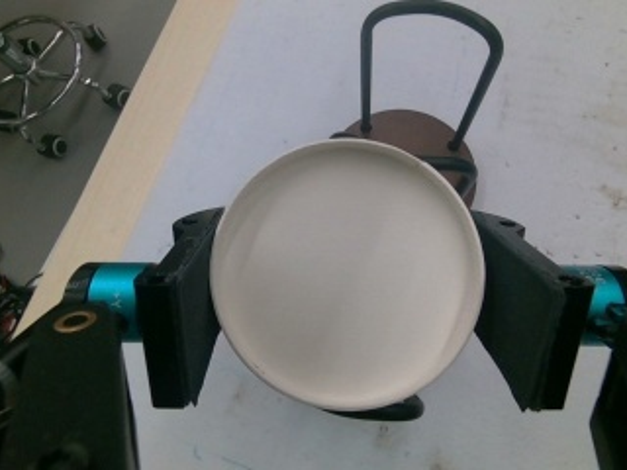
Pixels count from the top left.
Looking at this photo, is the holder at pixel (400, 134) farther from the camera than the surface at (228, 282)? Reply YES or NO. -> YES.
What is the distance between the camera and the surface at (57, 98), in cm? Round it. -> Roughly 103 centimetres.
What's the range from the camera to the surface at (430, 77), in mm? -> Roughly 334 millimetres.
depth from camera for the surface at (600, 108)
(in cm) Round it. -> Roughly 31 centimetres.
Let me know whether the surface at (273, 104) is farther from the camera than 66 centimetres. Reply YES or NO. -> NO.
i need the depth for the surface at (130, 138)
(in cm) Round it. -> Roughly 38 centimetres.
